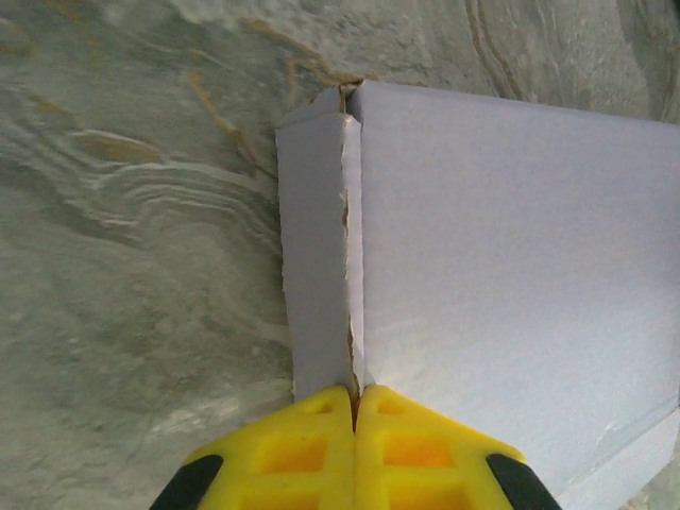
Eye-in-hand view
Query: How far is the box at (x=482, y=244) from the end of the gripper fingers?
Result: 2.1 inches
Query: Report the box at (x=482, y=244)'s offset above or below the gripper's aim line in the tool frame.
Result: up 1.1 inches
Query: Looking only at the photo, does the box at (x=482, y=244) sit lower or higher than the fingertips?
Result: higher
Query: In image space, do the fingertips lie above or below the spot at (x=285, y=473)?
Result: above
